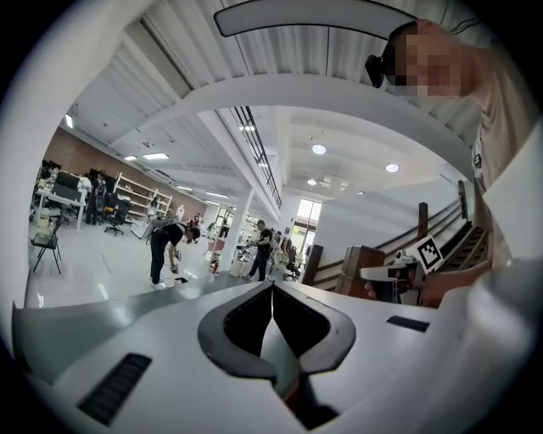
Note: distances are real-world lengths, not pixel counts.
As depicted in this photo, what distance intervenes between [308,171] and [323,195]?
68.66 inches

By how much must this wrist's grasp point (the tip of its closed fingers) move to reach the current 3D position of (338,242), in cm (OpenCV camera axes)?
(106.7, 32.9, 182.2)

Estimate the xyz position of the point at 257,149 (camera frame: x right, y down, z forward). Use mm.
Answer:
(-449, -2191, 3713)

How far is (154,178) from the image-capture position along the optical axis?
4482 millimetres

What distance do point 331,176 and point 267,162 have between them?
4.58 meters

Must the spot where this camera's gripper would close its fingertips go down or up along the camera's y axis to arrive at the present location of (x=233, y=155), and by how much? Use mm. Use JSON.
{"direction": "up", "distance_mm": 1264}

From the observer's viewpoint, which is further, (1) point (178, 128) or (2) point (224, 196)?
(2) point (224, 196)

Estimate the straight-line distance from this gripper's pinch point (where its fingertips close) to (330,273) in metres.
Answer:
2.12

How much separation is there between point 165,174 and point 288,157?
614.7 centimetres

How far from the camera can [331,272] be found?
184.6 cm

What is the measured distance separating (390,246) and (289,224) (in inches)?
242.35

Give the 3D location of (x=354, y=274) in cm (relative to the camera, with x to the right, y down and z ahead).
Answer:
(37.8, 25.3, 50.5)

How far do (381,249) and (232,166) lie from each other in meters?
3.20

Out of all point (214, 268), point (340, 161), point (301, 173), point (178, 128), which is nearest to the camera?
point (178, 128)

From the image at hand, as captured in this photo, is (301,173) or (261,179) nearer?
(261,179)

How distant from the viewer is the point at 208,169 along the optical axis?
336.6 centimetres

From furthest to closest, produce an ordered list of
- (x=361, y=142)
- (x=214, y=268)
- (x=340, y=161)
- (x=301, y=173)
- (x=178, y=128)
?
1. (x=301, y=173)
2. (x=340, y=161)
3. (x=361, y=142)
4. (x=214, y=268)
5. (x=178, y=128)

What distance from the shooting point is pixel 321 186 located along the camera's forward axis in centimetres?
765.3

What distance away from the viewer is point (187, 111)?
1.14 meters

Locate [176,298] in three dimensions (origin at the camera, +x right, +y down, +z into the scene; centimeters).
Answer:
(-129.7, 109.0, 135.0)

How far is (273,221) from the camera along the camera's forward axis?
7.93 m

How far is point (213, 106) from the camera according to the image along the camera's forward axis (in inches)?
42.13

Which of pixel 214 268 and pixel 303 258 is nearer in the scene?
pixel 214 268

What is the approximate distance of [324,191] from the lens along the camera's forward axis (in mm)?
7557

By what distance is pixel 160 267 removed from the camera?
170.3 centimetres

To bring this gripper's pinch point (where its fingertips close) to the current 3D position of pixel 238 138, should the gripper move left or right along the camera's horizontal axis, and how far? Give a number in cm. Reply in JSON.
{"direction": "left", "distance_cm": 59.9}

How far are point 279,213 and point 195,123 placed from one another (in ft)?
21.54
